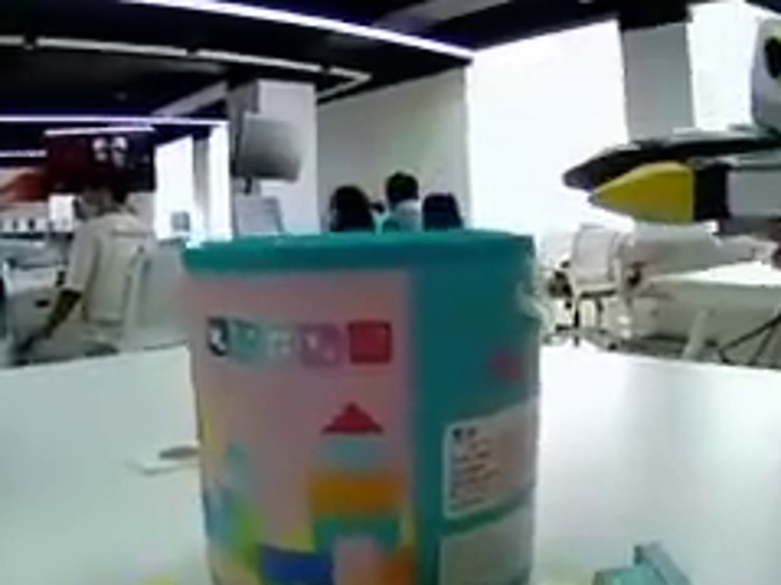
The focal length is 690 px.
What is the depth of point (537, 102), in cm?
551.0
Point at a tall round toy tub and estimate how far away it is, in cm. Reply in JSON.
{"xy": [361, 364], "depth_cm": 30.2}
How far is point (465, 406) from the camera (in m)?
0.31
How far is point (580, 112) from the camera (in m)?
5.24
